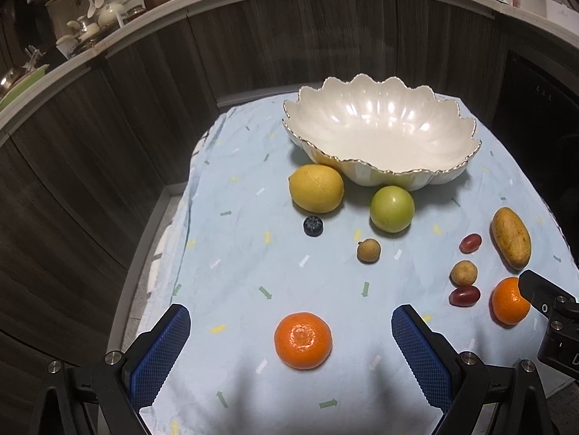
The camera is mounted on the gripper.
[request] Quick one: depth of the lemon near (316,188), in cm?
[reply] Around 24.6 cm.
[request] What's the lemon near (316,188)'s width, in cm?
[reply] Just about 5.9 cm.
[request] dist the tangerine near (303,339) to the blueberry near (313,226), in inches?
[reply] That's roughly 4.9 in.
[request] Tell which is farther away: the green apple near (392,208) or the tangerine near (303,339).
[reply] The green apple is further away.
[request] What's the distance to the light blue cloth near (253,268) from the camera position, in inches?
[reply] Close to 9.8 in.
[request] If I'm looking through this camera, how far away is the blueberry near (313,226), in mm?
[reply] About 258 mm from the camera.
